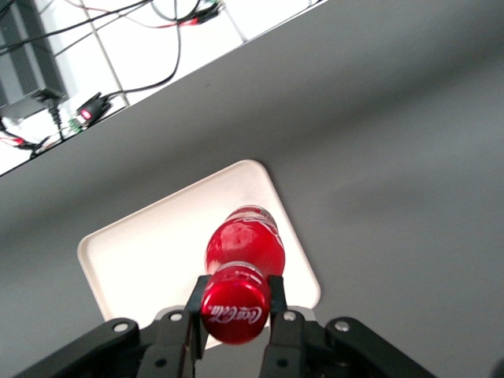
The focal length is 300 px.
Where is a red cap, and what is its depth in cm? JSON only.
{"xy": [235, 301], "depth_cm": 12.2}
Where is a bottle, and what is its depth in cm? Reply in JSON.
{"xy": [246, 253], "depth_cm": 16.7}
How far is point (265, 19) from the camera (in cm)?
49.6
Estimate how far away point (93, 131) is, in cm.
53.2
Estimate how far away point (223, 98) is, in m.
0.498
